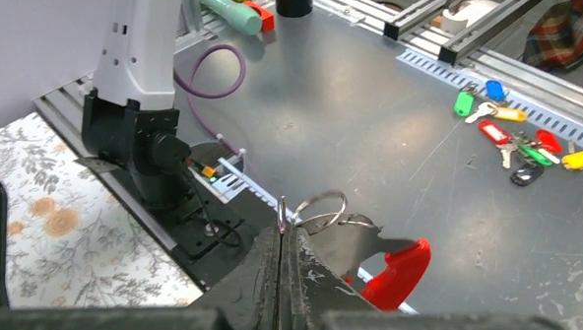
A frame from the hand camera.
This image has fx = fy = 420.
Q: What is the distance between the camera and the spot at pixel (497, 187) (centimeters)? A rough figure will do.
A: 50 cm
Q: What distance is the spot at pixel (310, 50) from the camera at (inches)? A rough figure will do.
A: 28 in
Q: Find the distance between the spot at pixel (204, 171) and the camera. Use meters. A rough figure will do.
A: 0.54 m
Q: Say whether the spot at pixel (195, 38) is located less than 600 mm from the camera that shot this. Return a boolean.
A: False
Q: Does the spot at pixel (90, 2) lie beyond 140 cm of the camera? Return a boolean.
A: False
